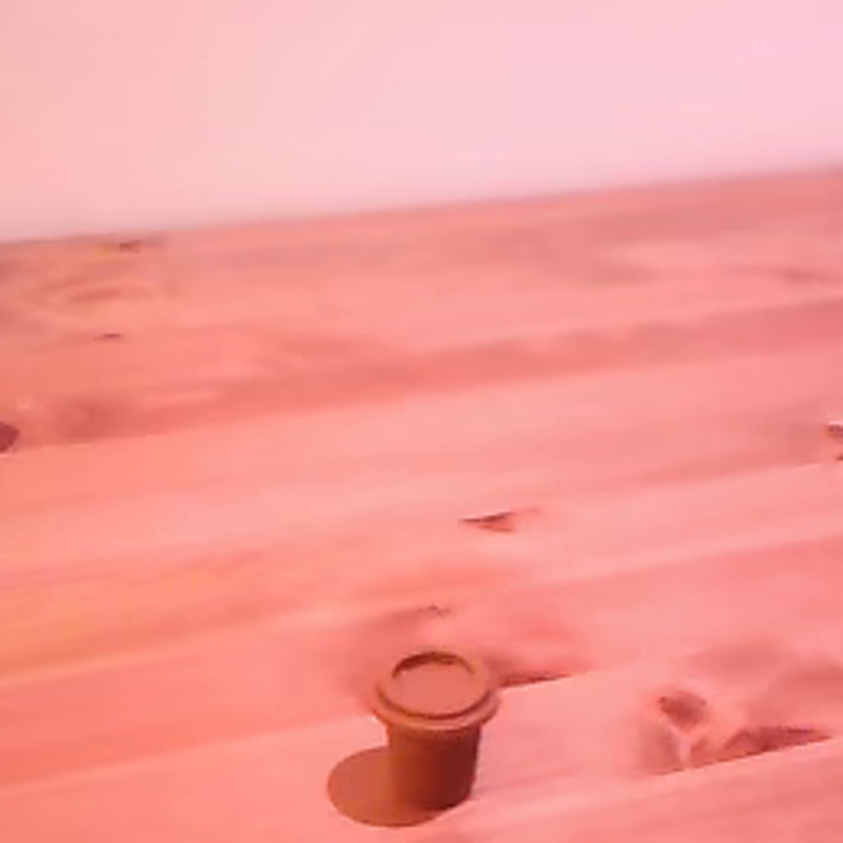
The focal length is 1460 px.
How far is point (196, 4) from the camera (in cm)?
66.8
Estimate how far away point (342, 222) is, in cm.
73.4
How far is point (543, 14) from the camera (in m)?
0.717
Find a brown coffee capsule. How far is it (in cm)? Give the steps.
Pixel: (439, 698)
Endpoints: (402, 803), (451, 651)
Span in pixels = sqrt((451 - 402)^2 + (803 - 651)^2) = 160 px
Physical span ≈ 3.9 cm
Depth = focal length * physical span / span in pixels = 1460 * 3.9 / 160 = 35.6 cm
